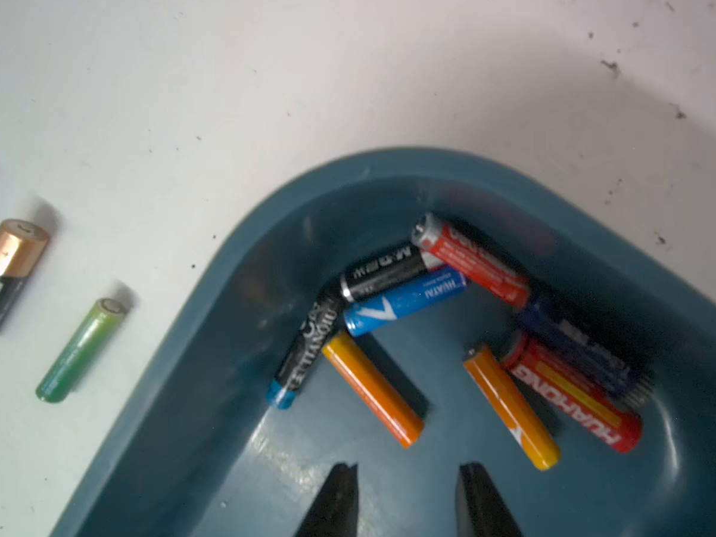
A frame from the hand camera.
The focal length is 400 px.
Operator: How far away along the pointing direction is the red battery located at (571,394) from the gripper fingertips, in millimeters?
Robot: Roughly 35 millimeters ahead of the tips.
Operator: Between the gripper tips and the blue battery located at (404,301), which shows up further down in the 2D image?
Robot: In the 2D image, the gripper tips appear further down.
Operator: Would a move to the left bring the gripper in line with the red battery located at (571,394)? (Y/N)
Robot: N.
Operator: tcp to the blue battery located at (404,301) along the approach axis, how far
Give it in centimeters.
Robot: 5 centimeters along the approach axis.
